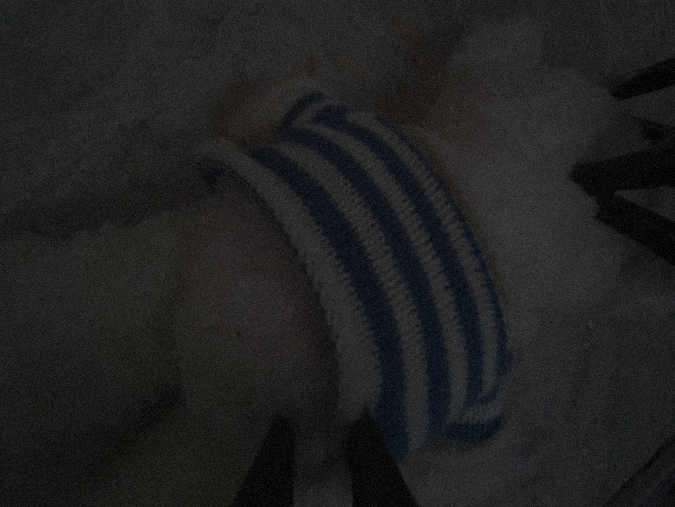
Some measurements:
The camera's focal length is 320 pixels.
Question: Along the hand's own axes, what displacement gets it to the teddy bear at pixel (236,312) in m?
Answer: Move the gripper 0.024 meters to the left, 0.028 meters up and 0.013 meters forward.

